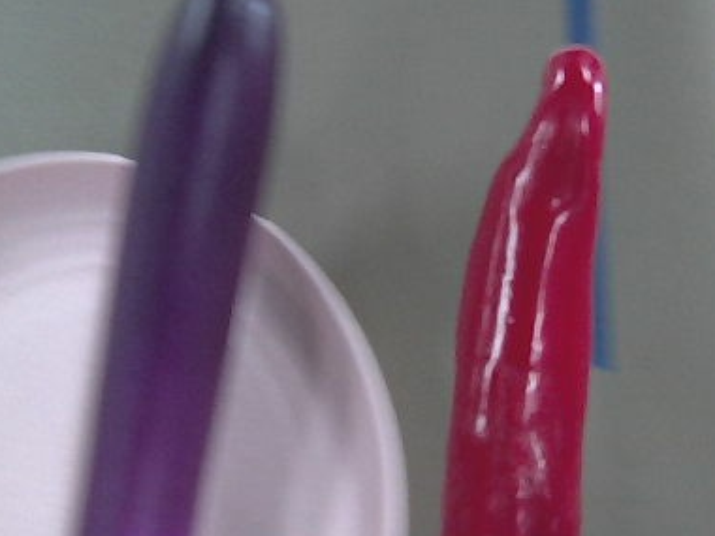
1. How far away does point (x=587, y=200) sit from the point where this was shot?
(1) 75 millimeters (2) 40 millimeters (3) 260 millimeters (4) 140 millimeters
(4)
2. How far away does point (x=689, y=12) sit from the point where this was shot?
(1) 530 millimeters (2) 325 millimeters
(2)
3. How far away does point (x=49, y=303) sit from the point where this was shot?
(1) 566 millimeters (2) 181 millimeters (3) 320 millimeters (4) 102 millimeters
(3)
